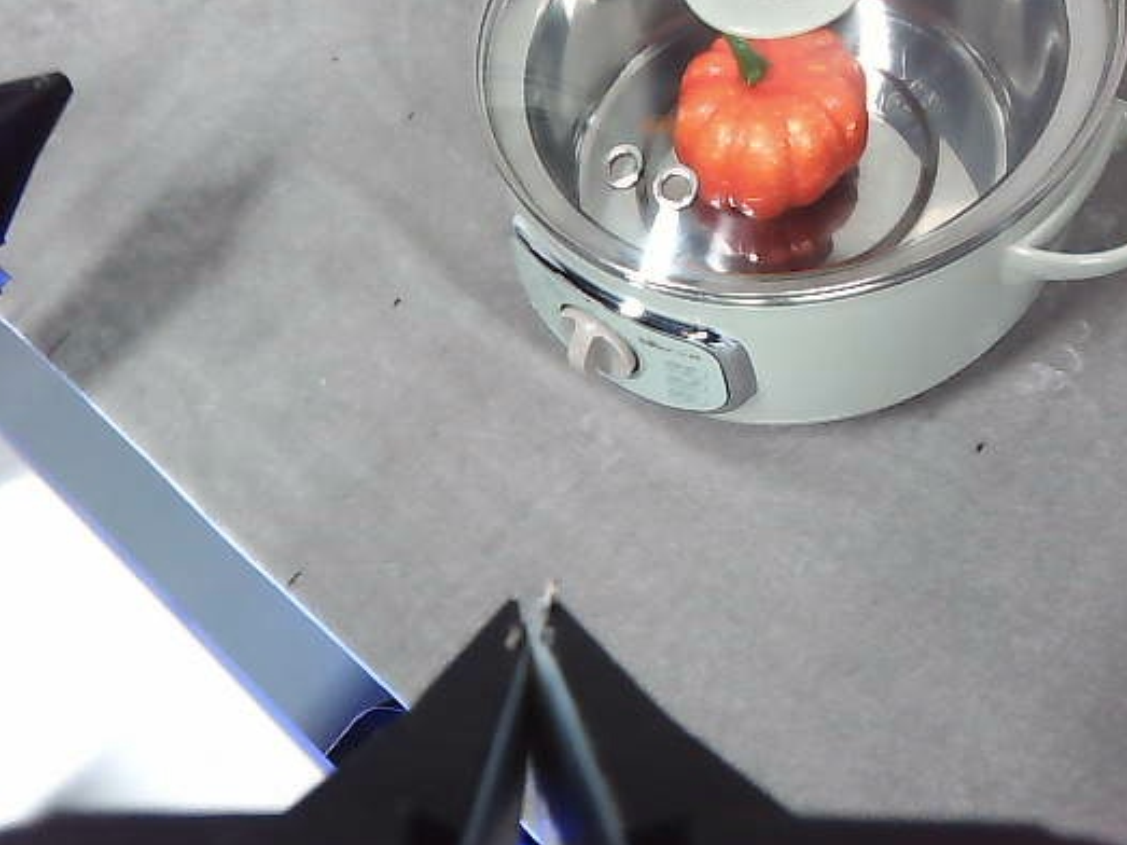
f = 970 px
To bring the knob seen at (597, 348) to the pot seen at (992, 29), is the motion to the right or to the left in the image? -> Right.
The knob is the target. Which way does the orange pumpkin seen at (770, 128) have to move in the image to reach it, right or left? -> Left.
In terms of width, is the knob larger than 2 centimetres? -> Yes.
Does the knob need to move down or up in the image so that it reaches the pot seen at (992, 29)? -> Up.
